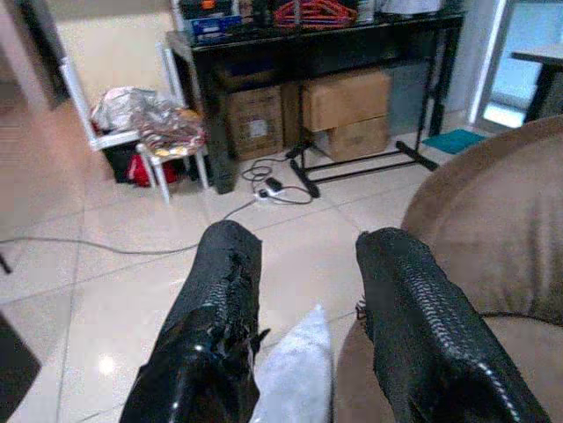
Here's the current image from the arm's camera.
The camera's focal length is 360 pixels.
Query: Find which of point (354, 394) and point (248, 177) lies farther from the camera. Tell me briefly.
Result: Point (248, 177), I'd say.
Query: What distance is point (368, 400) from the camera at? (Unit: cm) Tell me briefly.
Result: Looks like 52.9 centimeters.
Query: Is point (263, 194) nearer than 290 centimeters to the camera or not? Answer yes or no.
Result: yes
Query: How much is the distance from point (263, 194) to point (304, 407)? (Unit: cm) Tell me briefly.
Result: Looks like 118.9 centimeters.
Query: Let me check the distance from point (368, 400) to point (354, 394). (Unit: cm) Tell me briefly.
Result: The distance is about 2.4 centimeters.
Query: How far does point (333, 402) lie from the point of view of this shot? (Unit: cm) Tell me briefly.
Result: About 56.9 centimeters.
